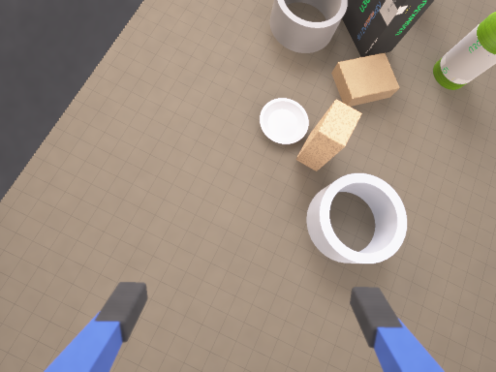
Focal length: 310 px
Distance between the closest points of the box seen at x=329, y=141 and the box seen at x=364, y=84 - 57 mm
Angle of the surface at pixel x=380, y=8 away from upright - 0°
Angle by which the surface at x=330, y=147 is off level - 90°
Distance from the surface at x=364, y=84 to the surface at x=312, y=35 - 91 mm
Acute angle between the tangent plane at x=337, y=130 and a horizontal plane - 0°
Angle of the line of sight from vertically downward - 15°
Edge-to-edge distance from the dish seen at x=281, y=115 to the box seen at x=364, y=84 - 58 mm
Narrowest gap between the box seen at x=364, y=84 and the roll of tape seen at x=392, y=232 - 104 mm
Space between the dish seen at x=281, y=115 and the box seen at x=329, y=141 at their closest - 6 mm
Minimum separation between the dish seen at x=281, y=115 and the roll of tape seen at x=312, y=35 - 79 mm
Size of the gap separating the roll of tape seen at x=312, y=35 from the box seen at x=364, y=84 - 37 mm
